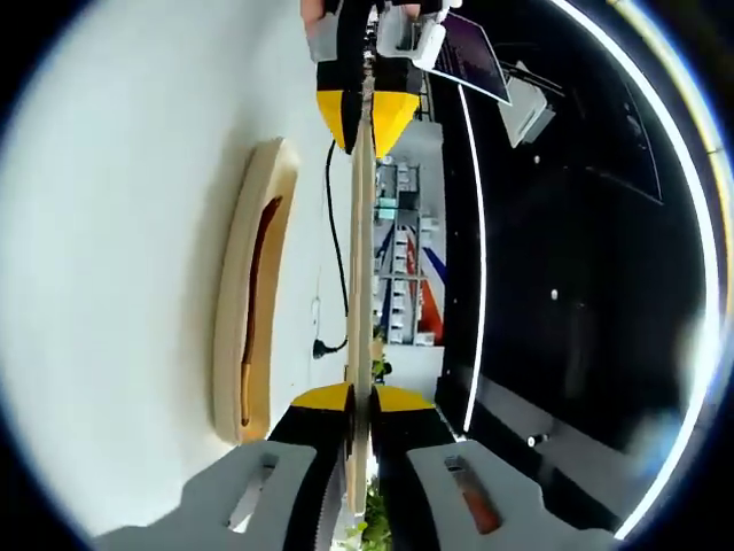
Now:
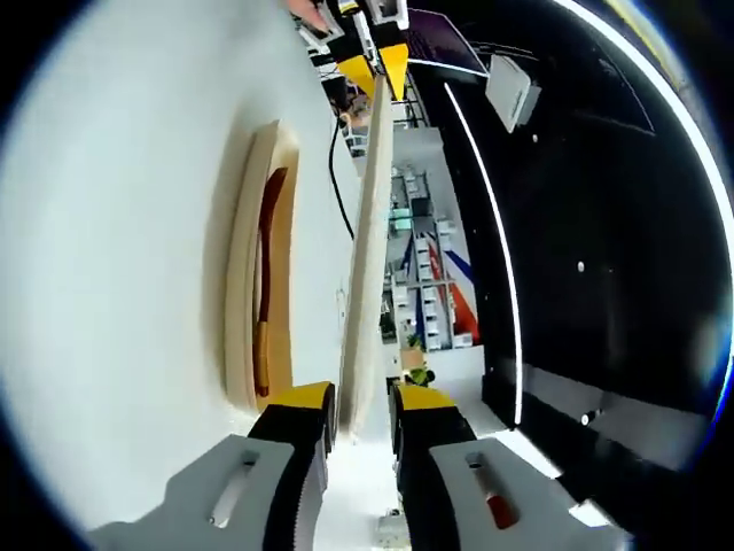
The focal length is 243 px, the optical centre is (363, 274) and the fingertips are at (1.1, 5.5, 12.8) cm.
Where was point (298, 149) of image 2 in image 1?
[297, 168]
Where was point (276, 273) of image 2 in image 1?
[262, 310]
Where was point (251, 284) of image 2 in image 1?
[241, 317]
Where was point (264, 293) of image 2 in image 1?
[249, 327]
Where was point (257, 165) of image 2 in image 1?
[255, 183]
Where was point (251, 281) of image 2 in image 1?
[242, 314]
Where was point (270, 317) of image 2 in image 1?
[253, 354]
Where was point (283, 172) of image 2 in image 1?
[279, 203]
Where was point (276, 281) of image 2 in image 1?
[261, 318]
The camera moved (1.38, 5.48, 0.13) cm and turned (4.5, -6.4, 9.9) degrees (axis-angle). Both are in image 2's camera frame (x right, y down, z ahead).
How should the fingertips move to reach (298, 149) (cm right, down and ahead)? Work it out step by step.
Same point in image 1: (297, 168)
Lens distortion: too large to triangulate
Depth by eye ≈ 21.5 cm
Right of the camera ≈ -6.5 cm
Down from the camera ≈ -12.6 cm
Offset = (right, down, depth) - fingertips = (-6.5, -12.6, 21.5) - (1.1, 5.5, 12.8) = (-7.6, -18.1, 8.7) cm
Between the fingers? no
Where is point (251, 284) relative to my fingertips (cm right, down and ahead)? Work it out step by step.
Same point in image 1: (241, 317)
Lens distortion: too large to triangulate
Depth by eye ≈ 13.3 cm
Right of the camera ≈ -6.6 cm
Down from the camera ≈ 0.5 cm
Offset = (right, down, depth) - fingertips = (-6.6, 0.5, 13.3) - (1.1, 5.5, 12.8) = (-7.7, -5.0, 0.5) cm
Between the fingers? no
